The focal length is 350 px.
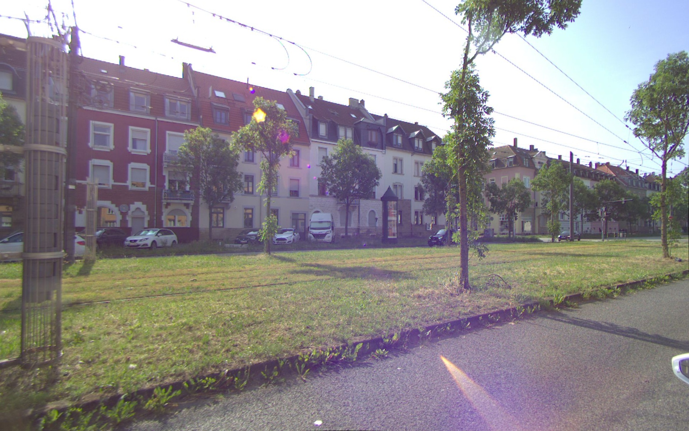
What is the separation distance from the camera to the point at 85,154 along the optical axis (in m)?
29.3

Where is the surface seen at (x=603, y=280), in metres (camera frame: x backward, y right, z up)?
(-7.91, 5.74, -1.34)

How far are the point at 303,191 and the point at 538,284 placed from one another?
34.9m

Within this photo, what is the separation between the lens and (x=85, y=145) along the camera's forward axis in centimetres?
2935

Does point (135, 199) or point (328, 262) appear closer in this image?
point (328, 262)

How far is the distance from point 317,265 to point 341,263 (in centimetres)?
114

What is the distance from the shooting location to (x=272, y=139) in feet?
55.7

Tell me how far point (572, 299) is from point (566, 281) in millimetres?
976

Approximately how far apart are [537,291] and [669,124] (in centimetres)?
1258

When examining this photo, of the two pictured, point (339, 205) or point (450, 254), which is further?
point (339, 205)

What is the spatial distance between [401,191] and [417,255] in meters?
34.9

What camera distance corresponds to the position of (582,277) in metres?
8.17

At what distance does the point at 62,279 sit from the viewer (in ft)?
28.4

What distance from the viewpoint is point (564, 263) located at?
10.5 meters

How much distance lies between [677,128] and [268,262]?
1650 cm

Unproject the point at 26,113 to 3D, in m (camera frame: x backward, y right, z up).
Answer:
(-3.03, -2.76, 0.86)

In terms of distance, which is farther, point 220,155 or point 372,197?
point 372,197

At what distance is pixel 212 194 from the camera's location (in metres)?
27.0

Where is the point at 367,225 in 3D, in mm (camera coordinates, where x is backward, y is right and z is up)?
(-45512, 2627, -837)

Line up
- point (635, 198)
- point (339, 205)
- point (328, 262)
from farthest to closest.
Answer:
point (635, 198), point (339, 205), point (328, 262)

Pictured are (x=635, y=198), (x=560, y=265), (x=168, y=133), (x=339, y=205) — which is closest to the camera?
(x=560, y=265)

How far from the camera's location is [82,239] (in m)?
16.7

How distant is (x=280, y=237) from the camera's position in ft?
92.1
